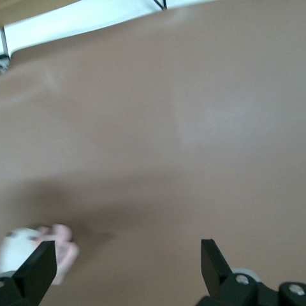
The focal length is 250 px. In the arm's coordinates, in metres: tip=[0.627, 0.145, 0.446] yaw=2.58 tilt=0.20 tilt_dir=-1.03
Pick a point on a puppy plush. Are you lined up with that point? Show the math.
Puppy plush: at (17, 247)
Going straight down, the gripper lands at: (171, 173)
Error right in the image ≈ -0.305 m
Error up in the image ≈ -0.137 m
Image right, in the arm's axes = (cos(yaw), sin(yaw)) = (cos(2.58), sin(2.58)) = (-0.846, 0.533)
Image up, in the arm's axes = (-sin(yaw), cos(yaw)) = (-0.533, -0.846)
Move = error right × image right + error up × image up = -0.305 × (-0.846, 0.533) + (-0.137) × (-0.533, -0.846) = (0.331, -0.047) m
Target = tip + move = (0.627, 0.145) + (0.331, -0.047) = (0.958, 0.098) m
Length of the move = √(0.331² + (-0.047)²) = 0.334 m
Lined up (within 0.02 m)? 0.334 ≥ 0.02, so no
